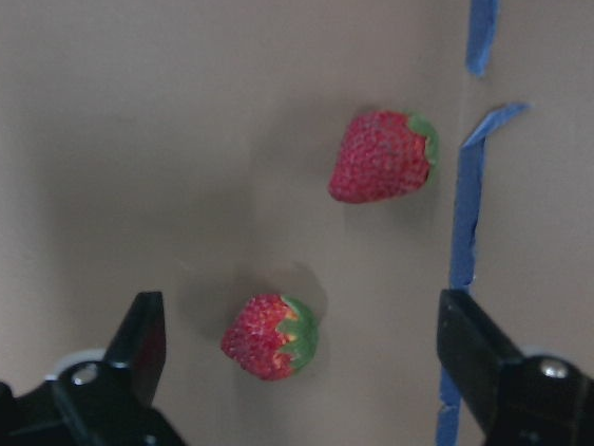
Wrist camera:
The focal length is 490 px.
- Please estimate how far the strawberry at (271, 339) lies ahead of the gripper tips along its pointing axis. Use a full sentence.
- Looking down the gripper's axis, the fingertips are behind the strawberry at (271, 339) by 15 millimeters.
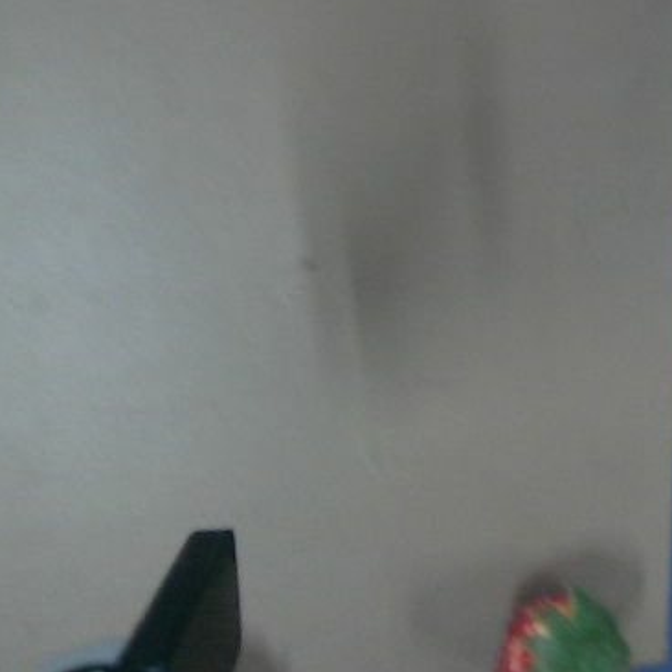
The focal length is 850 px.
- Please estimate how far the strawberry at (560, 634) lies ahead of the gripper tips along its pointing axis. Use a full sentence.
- Looking down the gripper's axis, the fingertips are behind the strawberry at (560, 634) by 55 millimeters.
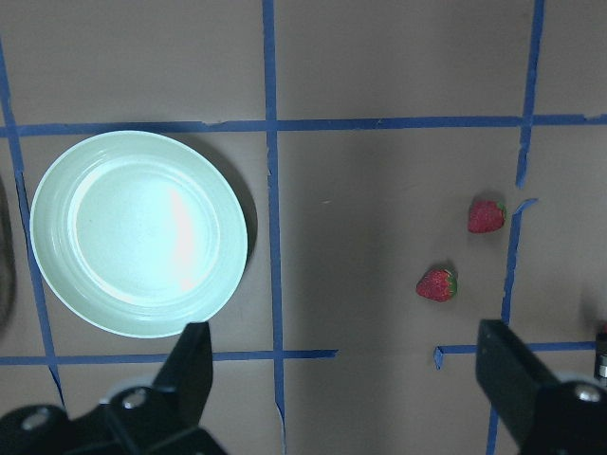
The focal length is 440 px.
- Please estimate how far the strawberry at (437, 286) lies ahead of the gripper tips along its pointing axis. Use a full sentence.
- Looking down the gripper's axis, the fingertips are behind the strawberry at (437, 286) by 264 millimeters.
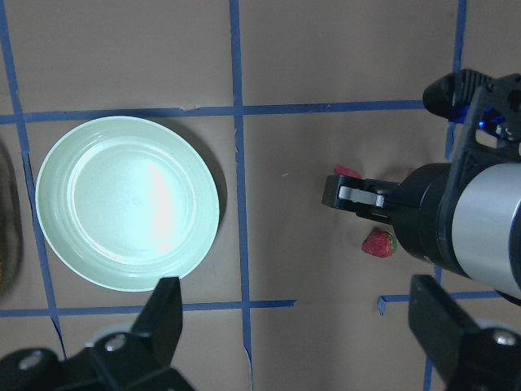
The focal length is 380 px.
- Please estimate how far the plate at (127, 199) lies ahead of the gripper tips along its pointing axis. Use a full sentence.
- Looking down the gripper's axis, the fingertips are behind the plate at (127, 199) by 275 millimeters.
